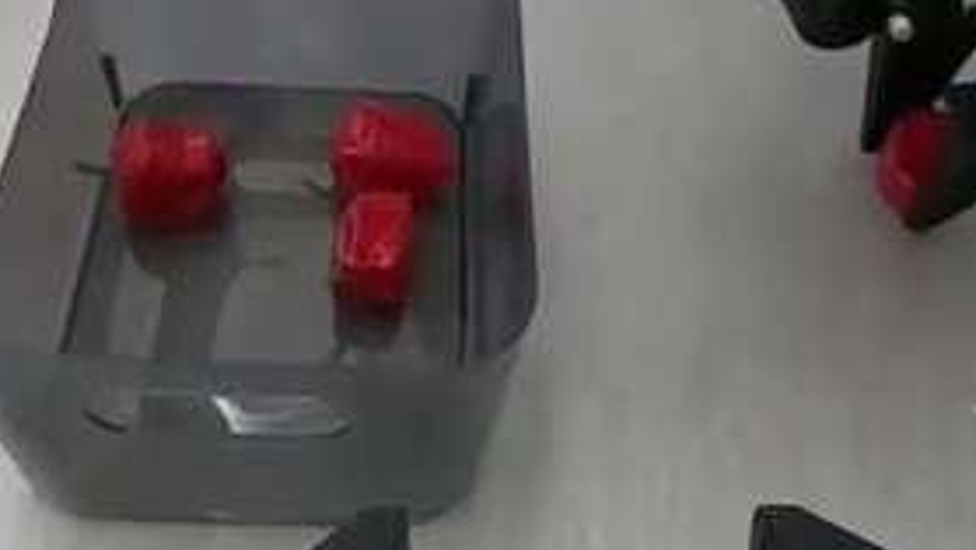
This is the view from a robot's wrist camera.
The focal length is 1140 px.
> What would you say the width of the red berry at pixel (x=169, y=162) is in millimetres? Digits only.
33
> Could you tell me how far apart the grey basket at pixel (x=169, y=373) and the red berry at pixel (x=169, y=162) really are in millimetres? Digits only.
126
